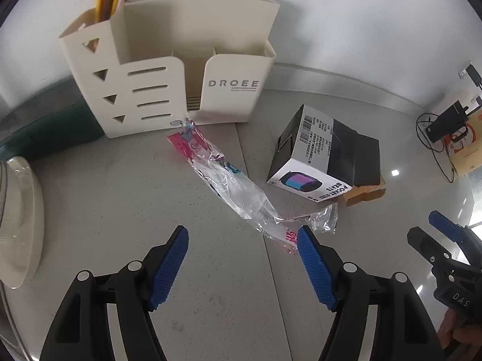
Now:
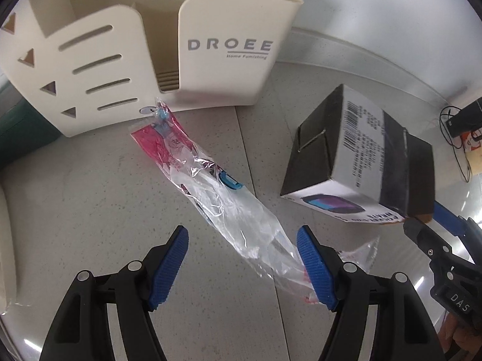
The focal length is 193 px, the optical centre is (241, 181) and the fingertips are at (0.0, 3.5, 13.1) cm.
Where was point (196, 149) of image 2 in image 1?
[211, 148]
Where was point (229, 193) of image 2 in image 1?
[232, 176]
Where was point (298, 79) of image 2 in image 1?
[281, 102]
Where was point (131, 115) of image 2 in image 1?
[164, 126]
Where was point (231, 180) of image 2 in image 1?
[233, 168]
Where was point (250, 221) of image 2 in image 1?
[246, 194]
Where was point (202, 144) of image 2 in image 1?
[214, 147]
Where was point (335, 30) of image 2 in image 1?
[310, 61]
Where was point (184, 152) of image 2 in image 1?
[202, 151]
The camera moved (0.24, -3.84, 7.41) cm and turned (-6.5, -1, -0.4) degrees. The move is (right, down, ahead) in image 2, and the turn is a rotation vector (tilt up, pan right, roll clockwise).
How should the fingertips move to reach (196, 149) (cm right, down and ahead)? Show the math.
Same point in image 1: (211, 148)
Lens distortion: small
With the camera's turn undone = (211, 148) rotated by (6.5, 1, 0.4) degrees = (214, 125)
Disparity in y = 125 − 149 = -24 px
Pixels from centre = 125 − 181 = -56 px
Depth = (focal length × move down − pixels from centre × move ahead) / disparity = (193 × (-3.84) − (-56) × 7.41) / (-24) = (-741.12 − (-414.96)) / (-24) = -326.16 / (-24) = 13.6 cm
Right of the camera = (x − centre x) × depth / focal length = (196 − 241) × 13.6 / 193 = -3.2 cm
Down from the camera = (y − centre y) × depth / focal length = (149 − 181) × 13.6 / 193 = -2.3 cm
From the fingertips = (right, down, depth) − fingertips = (-3.2, -2.3, 13.6) − (0.0, 3.5, 13.1) = (-3.2, -5.8, 0.5) cm
Would the fingertips close on that exact spot? no
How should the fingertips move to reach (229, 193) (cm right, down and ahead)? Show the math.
Same point in image 1: (232, 176)
Lens distortion: small
With the camera's turn undone = (232, 176) rotated by (6.5, 1, 0.4) degrees = (235, 154)
Disparity in y = 154 − 193 = -39 px
Pixels from centre = 154 − 181 = -27 px
Depth = (focal length × move down − pixels from centre × move ahead) / disparity = (193 × (-3.84) − (-27) × 7.41) / (-39) = (-741.12 − (-200.07)) / (-39) = -541.05 / (-39) = 13.9 cm
Right of the camera = (x − centre x) × depth / focal length = (229 − 241) × 13.9 / 193 = -0.9 cm
Down from the camera = (y − centre y) × depth / focal length = (193 − 181) × 13.9 / 193 = 0.9 cm
From the fingertips = (right, down, depth) − fingertips = (-0.9, 0.9, 13.9) − (0.0, 3.5, 13.1) = (-0.9, -2.6, 0.8) cm
Would the fingertips close on that exact spot? no
